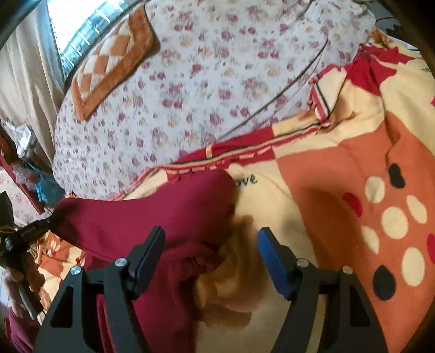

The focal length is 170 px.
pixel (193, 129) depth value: 36.5 cm.
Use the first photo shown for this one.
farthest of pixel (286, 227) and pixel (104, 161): Pixel (104, 161).
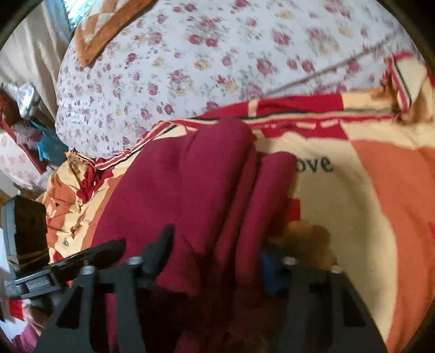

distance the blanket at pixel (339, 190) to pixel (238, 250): 10.3 cm.
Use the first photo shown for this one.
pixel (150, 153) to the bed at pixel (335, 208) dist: 41.6 cm.
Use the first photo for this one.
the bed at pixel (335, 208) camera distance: 13.9 cm.
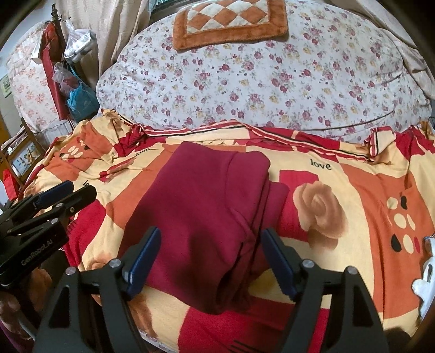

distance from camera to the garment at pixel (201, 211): 19.4 cm.
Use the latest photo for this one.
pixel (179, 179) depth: 23.9 cm.
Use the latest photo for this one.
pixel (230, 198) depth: 19.9 cm.
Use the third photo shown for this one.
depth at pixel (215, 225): 17.4 cm.
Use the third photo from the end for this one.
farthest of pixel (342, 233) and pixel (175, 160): Pixel (175, 160).
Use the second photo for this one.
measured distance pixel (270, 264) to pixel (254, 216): 4.4 cm.
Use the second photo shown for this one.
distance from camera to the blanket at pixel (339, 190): 11.5 cm.
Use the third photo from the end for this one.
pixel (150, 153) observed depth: 41.7 cm.
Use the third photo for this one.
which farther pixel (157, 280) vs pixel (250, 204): Pixel (250, 204).
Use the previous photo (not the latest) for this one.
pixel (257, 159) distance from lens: 15.0 cm.
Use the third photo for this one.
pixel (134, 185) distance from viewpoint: 35.8 cm.
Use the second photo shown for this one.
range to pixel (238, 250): 10.9 cm.
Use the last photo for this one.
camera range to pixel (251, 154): 25.7 cm.
